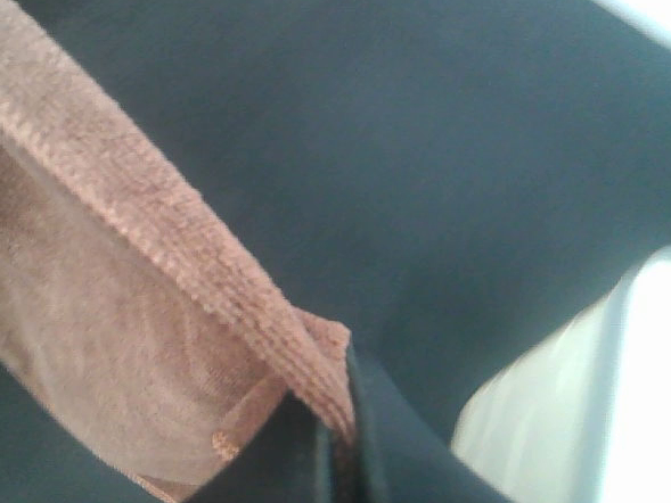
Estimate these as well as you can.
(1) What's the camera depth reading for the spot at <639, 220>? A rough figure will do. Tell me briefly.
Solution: About 64 cm from the camera.
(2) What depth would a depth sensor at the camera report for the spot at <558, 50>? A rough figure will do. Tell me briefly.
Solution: About 76 cm.
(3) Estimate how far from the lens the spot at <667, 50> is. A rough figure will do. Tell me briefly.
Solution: That's 84 cm.
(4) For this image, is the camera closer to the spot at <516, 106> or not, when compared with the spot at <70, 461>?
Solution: no
